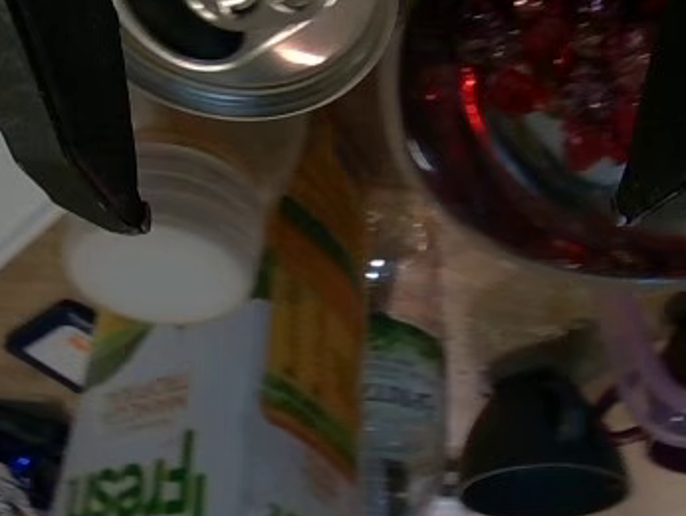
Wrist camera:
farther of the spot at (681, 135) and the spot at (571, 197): the spot at (571, 197)
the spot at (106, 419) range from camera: 9.2 inches
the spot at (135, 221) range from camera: 4.3 inches
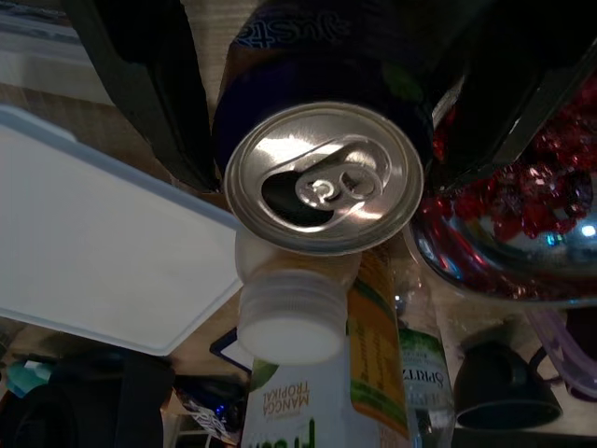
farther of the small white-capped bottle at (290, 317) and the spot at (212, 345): the spot at (212, 345)
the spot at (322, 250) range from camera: 4.3 inches
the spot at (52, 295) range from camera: 11.1 inches
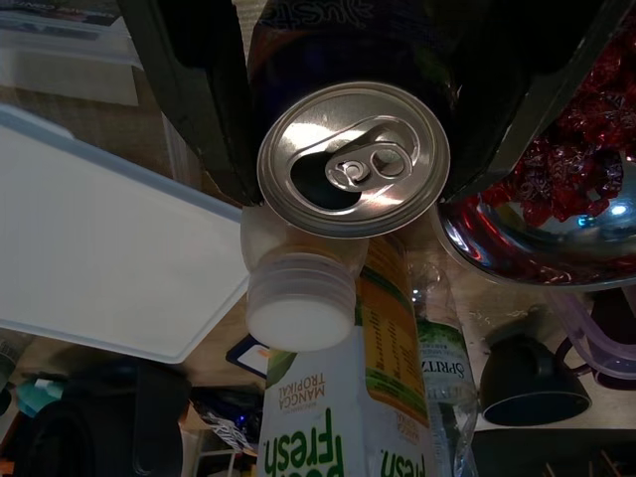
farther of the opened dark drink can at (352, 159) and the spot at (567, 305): the spot at (567, 305)
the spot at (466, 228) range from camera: 8.5 inches
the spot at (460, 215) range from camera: 8.4 inches
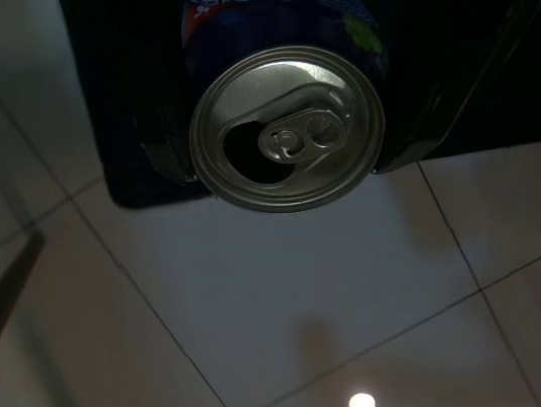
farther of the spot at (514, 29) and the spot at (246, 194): the spot at (246, 194)
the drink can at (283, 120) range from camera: 3.1 inches
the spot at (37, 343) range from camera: 30.8 inches
